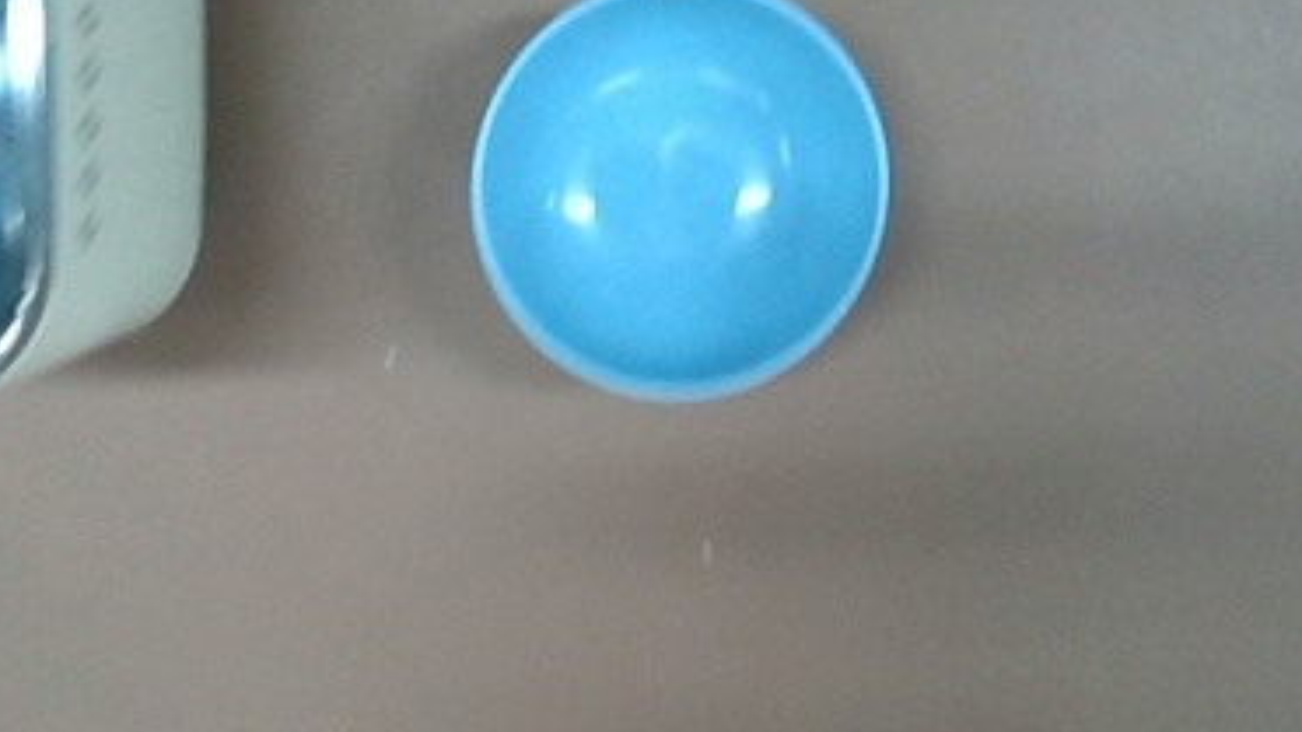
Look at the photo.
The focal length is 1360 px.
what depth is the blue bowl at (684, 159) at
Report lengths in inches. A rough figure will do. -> 19 in
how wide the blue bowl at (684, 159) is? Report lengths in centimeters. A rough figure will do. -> 14 cm
